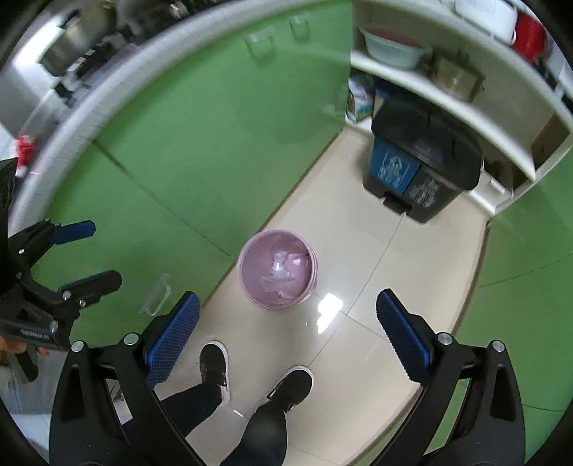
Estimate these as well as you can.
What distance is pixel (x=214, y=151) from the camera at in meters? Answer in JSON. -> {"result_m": 0.423}
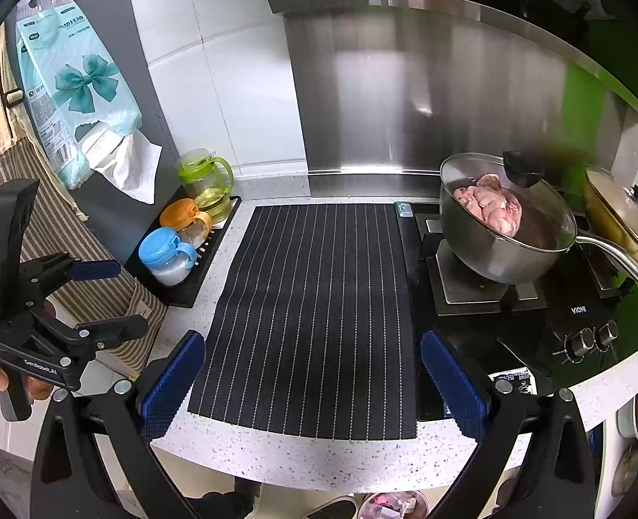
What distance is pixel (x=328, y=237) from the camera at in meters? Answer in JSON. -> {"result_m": 0.493}
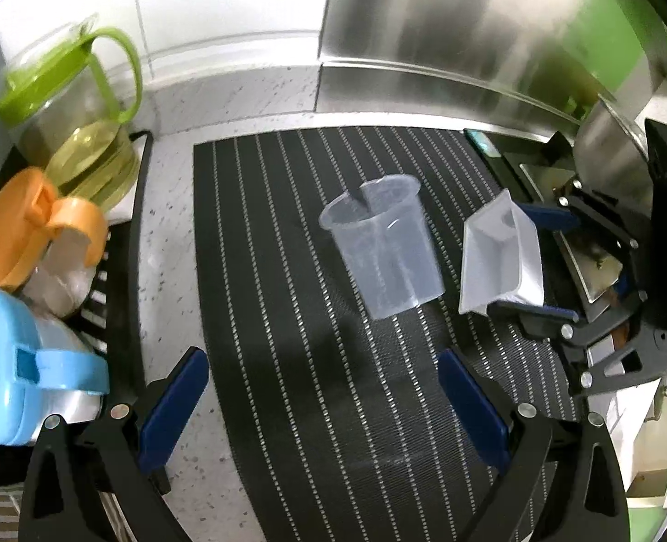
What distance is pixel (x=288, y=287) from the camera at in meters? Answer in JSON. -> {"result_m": 0.180}
